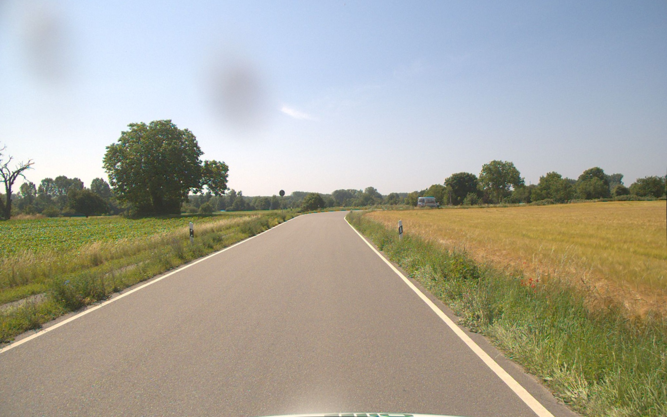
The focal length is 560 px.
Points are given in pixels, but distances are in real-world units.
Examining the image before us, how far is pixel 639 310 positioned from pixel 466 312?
86.2 inches

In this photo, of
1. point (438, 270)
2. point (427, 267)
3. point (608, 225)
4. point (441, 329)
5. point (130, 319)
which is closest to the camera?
point (441, 329)

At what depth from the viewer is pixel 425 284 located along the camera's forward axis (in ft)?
36.2

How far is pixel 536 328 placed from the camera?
6104mm

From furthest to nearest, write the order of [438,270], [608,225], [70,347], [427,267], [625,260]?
[608,225] > [625,260] > [427,267] > [438,270] > [70,347]

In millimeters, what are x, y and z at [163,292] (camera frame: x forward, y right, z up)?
(10426, -3267, -1551)

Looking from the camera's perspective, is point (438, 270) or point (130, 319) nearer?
point (130, 319)

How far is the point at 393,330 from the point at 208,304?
11.0ft

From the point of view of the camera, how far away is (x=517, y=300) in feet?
24.6

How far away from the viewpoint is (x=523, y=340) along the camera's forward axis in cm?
597

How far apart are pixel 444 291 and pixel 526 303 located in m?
2.08

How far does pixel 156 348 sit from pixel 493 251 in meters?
10.5

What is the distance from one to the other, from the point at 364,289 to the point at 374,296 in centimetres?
74

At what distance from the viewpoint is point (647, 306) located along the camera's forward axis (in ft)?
23.0

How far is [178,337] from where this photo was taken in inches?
266

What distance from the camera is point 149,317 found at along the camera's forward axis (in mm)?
8043

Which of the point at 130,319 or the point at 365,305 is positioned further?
the point at 365,305

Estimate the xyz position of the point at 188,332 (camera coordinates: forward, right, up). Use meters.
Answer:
(7.09, -1.90, -1.53)

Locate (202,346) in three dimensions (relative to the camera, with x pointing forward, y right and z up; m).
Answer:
(6.28, -1.53, -1.51)

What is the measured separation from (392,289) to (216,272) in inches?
190

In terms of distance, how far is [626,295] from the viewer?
7.12 metres

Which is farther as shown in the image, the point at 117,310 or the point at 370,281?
the point at 370,281

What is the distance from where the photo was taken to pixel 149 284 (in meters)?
11.6
